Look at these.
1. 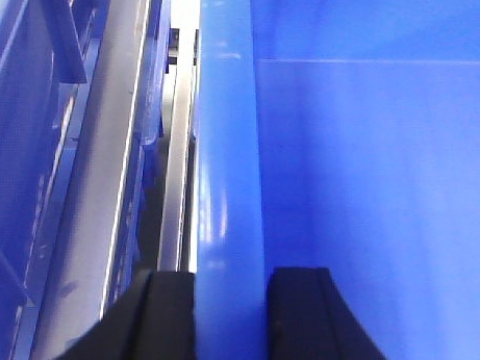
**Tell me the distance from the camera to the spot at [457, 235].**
Around 29.4cm.

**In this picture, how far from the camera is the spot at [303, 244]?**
It's about 28.6cm away.

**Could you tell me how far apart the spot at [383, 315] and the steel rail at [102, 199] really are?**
Roughly 18.2cm.

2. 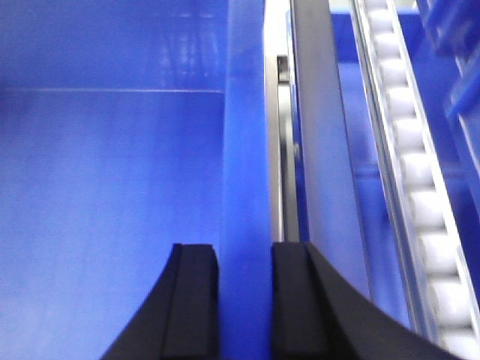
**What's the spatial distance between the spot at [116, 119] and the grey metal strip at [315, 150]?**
Roughly 16.6cm.

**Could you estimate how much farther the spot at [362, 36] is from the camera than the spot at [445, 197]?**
10.1cm, approximately.

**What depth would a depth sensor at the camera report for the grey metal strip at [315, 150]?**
Approximately 29.2cm.

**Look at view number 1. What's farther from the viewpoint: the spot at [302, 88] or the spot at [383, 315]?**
The spot at [302, 88] sits farther back.

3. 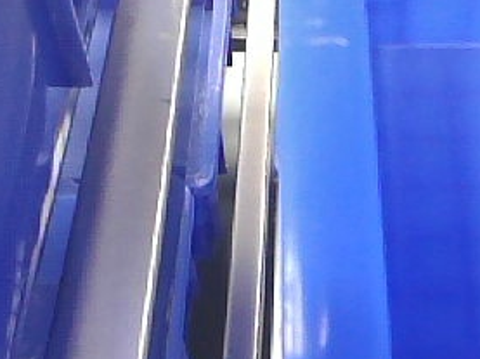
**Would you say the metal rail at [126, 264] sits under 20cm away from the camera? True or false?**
false

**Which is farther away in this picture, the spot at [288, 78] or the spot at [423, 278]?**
The spot at [423, 278] sits farther back.

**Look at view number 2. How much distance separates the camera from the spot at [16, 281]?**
28.1cm or so.

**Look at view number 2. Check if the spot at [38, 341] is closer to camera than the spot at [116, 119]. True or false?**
true

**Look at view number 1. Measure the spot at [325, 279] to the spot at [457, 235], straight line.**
They're about 22.0cm apart.

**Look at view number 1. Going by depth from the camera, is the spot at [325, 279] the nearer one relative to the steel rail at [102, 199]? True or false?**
true

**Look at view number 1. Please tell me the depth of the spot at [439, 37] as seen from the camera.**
It's about 32.7cm away.

